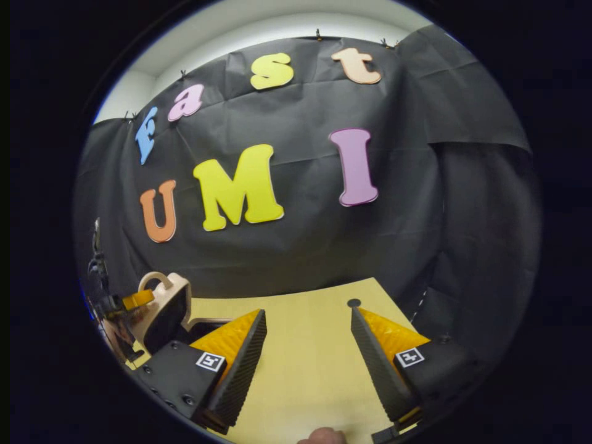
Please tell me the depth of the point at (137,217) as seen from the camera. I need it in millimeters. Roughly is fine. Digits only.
766
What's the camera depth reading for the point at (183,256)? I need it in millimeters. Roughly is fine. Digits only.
804
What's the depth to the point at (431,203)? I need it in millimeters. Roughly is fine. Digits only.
734
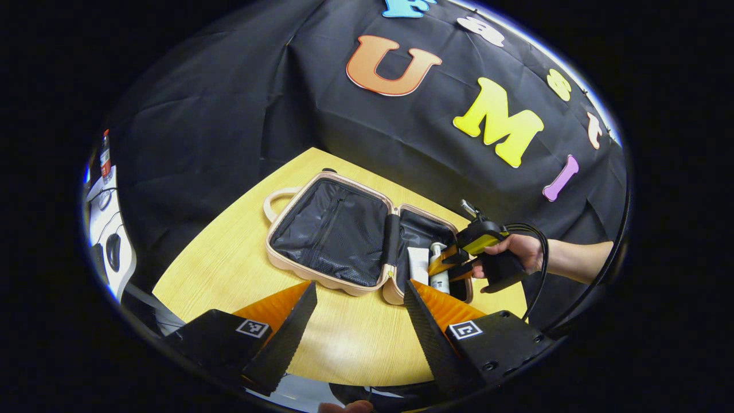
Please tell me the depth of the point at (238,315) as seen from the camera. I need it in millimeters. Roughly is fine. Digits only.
69
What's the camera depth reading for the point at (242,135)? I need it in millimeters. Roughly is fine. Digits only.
501
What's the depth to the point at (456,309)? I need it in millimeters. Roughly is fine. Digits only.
88
